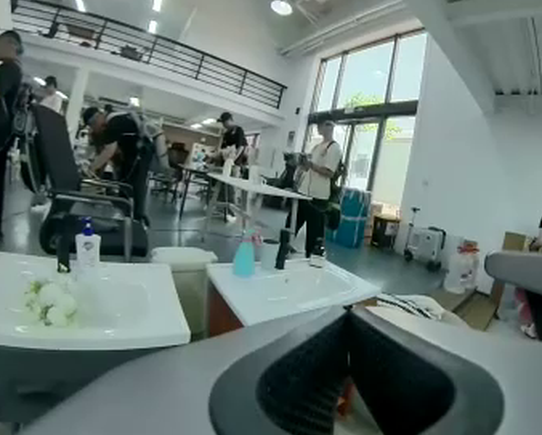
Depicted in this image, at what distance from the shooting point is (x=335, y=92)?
17.719 ft

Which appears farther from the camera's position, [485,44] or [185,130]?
[185,130]

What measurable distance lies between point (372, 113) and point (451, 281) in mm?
3571

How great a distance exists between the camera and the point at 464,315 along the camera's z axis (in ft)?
6.081

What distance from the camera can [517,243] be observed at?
78.51 inches

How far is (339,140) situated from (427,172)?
8.177 ft

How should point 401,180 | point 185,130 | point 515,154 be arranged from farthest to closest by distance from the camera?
point 185,130 → point 401,180 → point 515,154

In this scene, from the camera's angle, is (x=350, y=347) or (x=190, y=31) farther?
(x=190, y=31)

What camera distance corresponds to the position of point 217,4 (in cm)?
506.3

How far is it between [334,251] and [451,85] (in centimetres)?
318.3

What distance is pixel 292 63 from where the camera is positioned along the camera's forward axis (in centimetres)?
654.4

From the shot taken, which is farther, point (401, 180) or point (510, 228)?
point (401, 180)

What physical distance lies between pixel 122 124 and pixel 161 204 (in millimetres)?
1770

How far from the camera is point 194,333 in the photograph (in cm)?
124.6

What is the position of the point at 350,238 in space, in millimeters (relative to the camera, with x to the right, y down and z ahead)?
(1152, 327, 3453)

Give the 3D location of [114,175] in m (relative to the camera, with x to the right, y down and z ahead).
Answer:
(-1.772, -0.418, 2.633)

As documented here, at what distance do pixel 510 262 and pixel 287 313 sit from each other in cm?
68.1

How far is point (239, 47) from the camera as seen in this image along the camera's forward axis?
229.11 inches

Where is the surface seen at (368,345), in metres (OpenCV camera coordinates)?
(0.038, 0.055, 0.091)

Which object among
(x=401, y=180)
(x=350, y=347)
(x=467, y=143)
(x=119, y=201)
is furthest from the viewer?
(x=401, y=180)

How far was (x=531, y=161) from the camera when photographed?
1.850 meters

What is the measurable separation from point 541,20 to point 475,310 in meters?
2.911

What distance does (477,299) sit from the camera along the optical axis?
2.156 m
